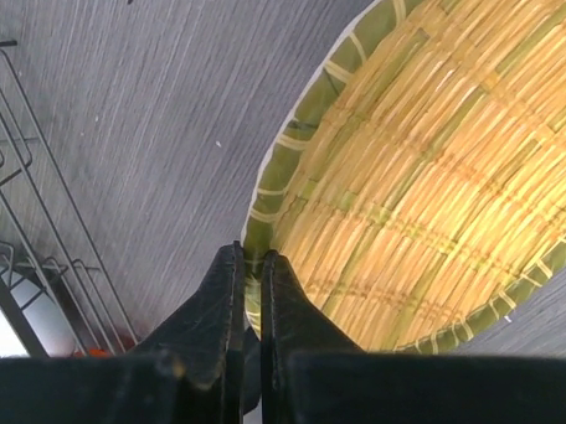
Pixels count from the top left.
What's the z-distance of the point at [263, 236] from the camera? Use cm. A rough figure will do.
About 14 centimetres from the camera.
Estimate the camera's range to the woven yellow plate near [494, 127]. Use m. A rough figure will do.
Around 0.18 metres.
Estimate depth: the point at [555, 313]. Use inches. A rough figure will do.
12 inches.
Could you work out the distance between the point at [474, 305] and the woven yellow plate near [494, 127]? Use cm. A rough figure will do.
They're about 8 centimetres apart.
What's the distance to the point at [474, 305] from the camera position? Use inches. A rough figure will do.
Maybe 9 inches.
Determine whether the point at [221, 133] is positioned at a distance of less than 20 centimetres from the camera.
Nope.
